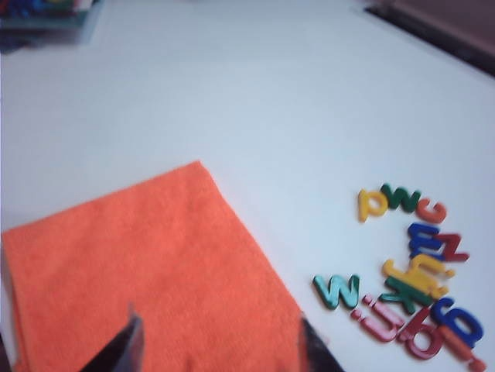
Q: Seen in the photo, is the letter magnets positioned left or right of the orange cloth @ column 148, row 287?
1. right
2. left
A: 1
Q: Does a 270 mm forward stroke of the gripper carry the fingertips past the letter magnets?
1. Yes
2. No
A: 1
